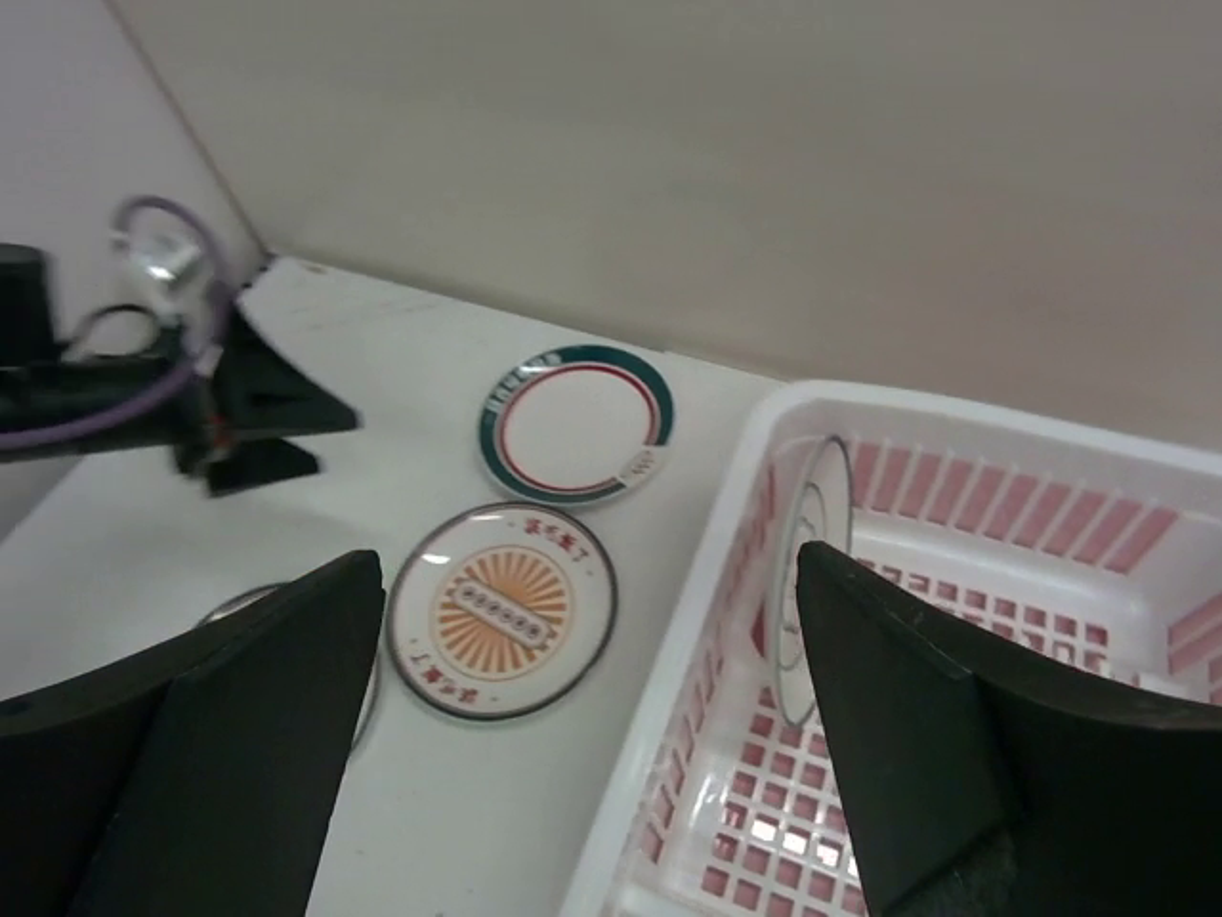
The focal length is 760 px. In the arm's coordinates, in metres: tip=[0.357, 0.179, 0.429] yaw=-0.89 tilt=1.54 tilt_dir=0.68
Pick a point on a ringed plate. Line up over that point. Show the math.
Ringed plate: pixel (814, 512)
Spot straight below the gripper: (669, 887)
Error right in the picture: about 0.108 m
Error up in the picture: about 0.197 m
Picture right, in the arm's axes = (cos(yaw), sin(yaw)) = (cos(-0.89), sin(-0.89)) = (0.629, -0.777)
Picture up, in the arm's axes = (-sin(yaw), cos(yaw)) = (0.777, 0.629)
Move = error right * picture right + error up * picture up = 0.108 * (0.629, -0.777) + 0.197 * (0.777, 0.629) = (0.221, 0.040) m
New position = tip + move = (0.357, 0.179) + (0.221, 0.040) = (0.578, 0.219) m
Distance to move = sqrt(0.221^2 + 0.040^2) = 0.225 m
Lined up already (within 0.02 m)? 0.225 >= 0.02, so no
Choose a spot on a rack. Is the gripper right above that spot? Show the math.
Rack: pixel (1070, 449)
Spot straight below the gripper: (669, 887)
Error right in the picture: about 0.260 m
Error up in the picture: about 0.208 m
Picture right, in the arm's axes = (cos(yaw), sin(yaw)) = (cos(-0.89), sin(-0.89)) = (0.629, -0.777)
Picture up, in the arm's axes = (-sin(yaw), cos(yaw)) = (0.777, 0.629)
Move = error right * picture right + error up * picture up = 0.260 * (0.629, -0.777) + 0.208 * (0.777, 0.629) = (0.325, -0.071) m
New position = tip + move = (0.357, 0.179) + (0.325, -0.071) = (0.682, 0.108) m
Distance to move = sqrt(0.325^2 + (-0.071)^2) = 0.333 m
Lined up (within 0.02 m)? 0.333 >= 0.02, so no
